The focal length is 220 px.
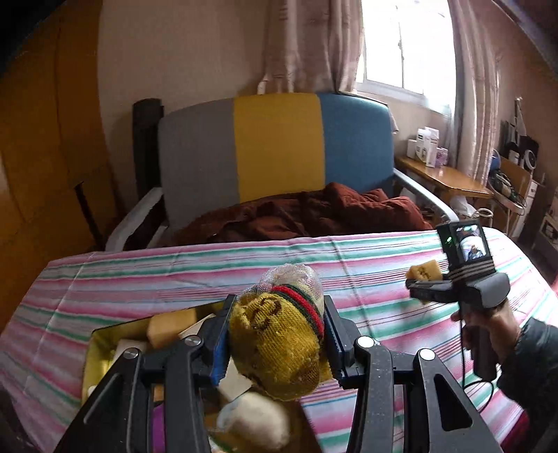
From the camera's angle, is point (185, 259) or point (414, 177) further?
point (414, 177)

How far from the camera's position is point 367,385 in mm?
49

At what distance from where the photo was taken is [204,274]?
1.301ft

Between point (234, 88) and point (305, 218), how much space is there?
79.9cm

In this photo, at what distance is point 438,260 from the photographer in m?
0.395

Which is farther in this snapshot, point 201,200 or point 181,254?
point 201,200

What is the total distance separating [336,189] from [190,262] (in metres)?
0.601

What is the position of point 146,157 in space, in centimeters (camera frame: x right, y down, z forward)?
(-69.1, -45.5, 92.0)

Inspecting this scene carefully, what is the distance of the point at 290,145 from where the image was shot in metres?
0.835

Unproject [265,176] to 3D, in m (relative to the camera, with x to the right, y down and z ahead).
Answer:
(-0.049, -0.287, 0.892)

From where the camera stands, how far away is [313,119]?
2.587ft

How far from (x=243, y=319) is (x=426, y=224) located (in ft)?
2.123

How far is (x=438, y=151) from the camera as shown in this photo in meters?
0.995

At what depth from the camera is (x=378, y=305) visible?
0.317 meters

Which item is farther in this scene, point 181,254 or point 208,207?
point 208,207

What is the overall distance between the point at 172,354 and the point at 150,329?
9.03 inches

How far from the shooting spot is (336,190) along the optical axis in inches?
30.65

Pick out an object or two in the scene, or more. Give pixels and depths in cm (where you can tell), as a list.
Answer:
- dark red cloth (314, 213): 76.5 cm
- yellow knitted pouch (279, 342): 7.8 cm
- wooden side table (443, 178): 85.4 cm
- sponge (424, 272)
- yellow box (105, 342)
- chair (279, 146): 83.6 cm
